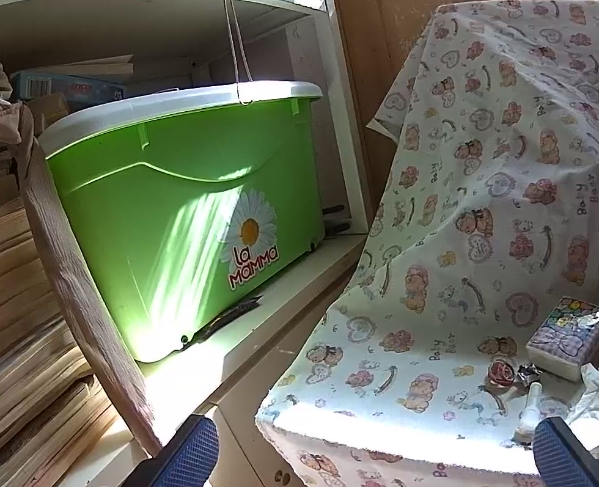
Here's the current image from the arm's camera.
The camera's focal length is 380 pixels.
Question: Out of point [393, 382] and point [171, 472], which one is the farther away?
[A] point [393, 382]
[B] point [171, 472]
Answer: [A] point [393, 382]

Question: Distance between point [266, 198] and point [87, 117] please
[A] 18.9in
[B] 3.7in
[C] 6.4in
[D] 11.0in
Answer: [D] 11.0in

Question: Give the depth of point [193, 84] relative to the camera.
[A] 85.2in
[B] 50.9in
[C] 30.4in
Answer: [C] 30.4in

Question: Measure point [193, 84] to point [171, 472], straight line.
[A] 32.9in
[B] 66.3in
Answer: [A] 32.9in

Question: How far away does point [87, 117] sit from the point where this was shot?
[A] 11.4in
[B] 24.5in
Answer: [A] 11.4in

Question: I'd like to know which is nearer the camera: point [417, 452] or point [266, 198].
[A] point [266, 198]
[B] point [417, 452]
Answer: [B] point [417, 452]

Question: What distance separates point [417, 452] from point [412, 77]?
[A] 21.5in
[B] 33.1in
[C] 13.9in
Answer: [A] 21.5in

Question: From the camera, how far is point [412, 77]?
[A] 70.4in
[B] 21.8in
[C] 39.2in
Answer: [B] 21.8in

